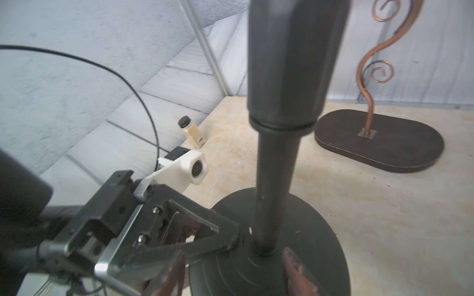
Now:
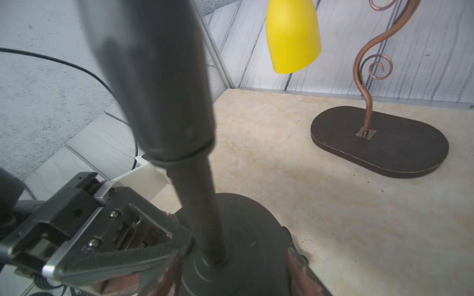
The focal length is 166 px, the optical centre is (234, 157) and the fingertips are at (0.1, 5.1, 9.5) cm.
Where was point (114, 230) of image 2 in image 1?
[158, 225]
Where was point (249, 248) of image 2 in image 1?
[295, 236]
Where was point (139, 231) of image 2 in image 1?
[172, 230]
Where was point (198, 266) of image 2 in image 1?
[250, 255]
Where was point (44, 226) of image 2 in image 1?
[93, 223]
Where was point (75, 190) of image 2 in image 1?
[118, 187]
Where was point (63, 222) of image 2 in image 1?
[111, 219]
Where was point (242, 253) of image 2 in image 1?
[288, 242]
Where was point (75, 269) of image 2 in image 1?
[131, 264]
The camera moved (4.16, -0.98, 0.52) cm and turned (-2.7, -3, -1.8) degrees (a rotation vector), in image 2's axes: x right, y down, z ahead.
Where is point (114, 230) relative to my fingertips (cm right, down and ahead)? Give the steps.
Match in image 1: (158, 225)
Lens distortion: small
Corrected for the turn = (158, 225) rotated by (2.7, 3, 1.8) degrees = (168, 212)
Shift in x = 168 - 114 = 54 px
Pixels from centre = 168 - 234 = -66 px
Depth = (focal length · move right - pixels from centre · move ahead) / shift = (166 · 4.16 - (-66) · 0.52) / 54 = (690.56 - (-34.32)) / 54 = 724.88 / 54 = 13.4 cm
Right of the camera ≈ -9.7 cm
Down from the camera ≈ 5.4 cm
Offset = (right, down, depth) - fingertips = (-9.7, 5.4, 13.4) - (0.1, 5.1, 9.5) = (-9.8, 0.3, 3.9) cm
Between the fingers? no
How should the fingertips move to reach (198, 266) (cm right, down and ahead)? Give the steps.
Match in image 1: (250, 255)
Lens distortion: small
Corrected for the turn = (250, 255) rotated by (2.7, 3, 1.8) degrees = (255, 246)
Shift in x = 255 - 198 = 57 px
Pixels from centre = 255 - 234 = 21 px
Depth = (focal length · move right - pixels from centre · move ahead) / shift = (166 · 4.16 - 21 · 0.52) / 57 = (690.56 - 10.92) / 57 = 679.64 / 57 = 11.9 cm
Right of the camera ≈ -2.6 cm
Down from the camera ≈ 7.3 cm
Offset = (right, down, depth) - fingertips = (-2.6, 7.3, 11.9) - (0.1, 5.1, 9.5) = (-2.7, 2.2, 2.4) cm
Between the fingers? no
